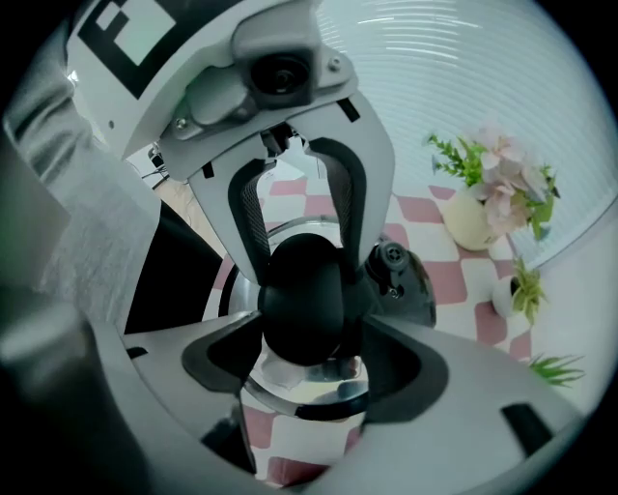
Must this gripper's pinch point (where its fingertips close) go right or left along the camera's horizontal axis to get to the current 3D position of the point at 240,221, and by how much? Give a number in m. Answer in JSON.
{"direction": "left", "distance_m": 0.044}

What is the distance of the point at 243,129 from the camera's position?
2.61 inches

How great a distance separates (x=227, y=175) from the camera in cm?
8.0

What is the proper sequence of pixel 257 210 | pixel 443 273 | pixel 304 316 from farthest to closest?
pixel 443 273 > pixel 257 210 > pixel 304 316

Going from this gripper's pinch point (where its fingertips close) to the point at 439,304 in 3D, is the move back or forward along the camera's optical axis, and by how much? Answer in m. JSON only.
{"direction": "forward", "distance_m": 0.039}

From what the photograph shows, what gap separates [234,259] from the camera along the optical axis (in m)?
0.11

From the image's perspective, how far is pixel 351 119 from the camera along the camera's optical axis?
0.07 m

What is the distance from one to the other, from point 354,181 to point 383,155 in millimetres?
25

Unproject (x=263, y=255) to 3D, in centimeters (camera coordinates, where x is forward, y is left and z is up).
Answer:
(11.5, 3.9, -0.9)

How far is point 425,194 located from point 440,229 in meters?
0.09

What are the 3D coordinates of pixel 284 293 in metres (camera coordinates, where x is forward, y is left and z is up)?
(0.089, 0.016, -0.031)

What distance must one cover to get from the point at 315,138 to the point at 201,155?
0.07 m

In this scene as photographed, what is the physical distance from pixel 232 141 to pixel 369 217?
0.329 ft

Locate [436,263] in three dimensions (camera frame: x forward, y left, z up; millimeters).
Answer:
(173, -185, -28)

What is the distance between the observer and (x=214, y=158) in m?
0.07

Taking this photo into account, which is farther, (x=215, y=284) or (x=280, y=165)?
(x=280, y=165)

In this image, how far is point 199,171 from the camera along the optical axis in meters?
0.08

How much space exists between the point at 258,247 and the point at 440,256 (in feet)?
0.81

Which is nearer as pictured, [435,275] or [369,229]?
[369,229]

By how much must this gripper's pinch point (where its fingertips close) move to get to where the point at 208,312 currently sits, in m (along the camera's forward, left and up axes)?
(0.073, 0.146, -0.049)

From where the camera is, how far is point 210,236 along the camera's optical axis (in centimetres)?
143.5

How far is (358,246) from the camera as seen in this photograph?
4.18 inches

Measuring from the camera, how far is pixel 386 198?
92 mm

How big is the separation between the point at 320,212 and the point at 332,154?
6.77 inches

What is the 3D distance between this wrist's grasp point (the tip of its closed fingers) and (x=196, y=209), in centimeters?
236.8

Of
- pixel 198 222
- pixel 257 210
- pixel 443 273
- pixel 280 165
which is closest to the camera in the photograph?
pixel 257 210

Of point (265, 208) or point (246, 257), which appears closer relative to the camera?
point (246, 257)
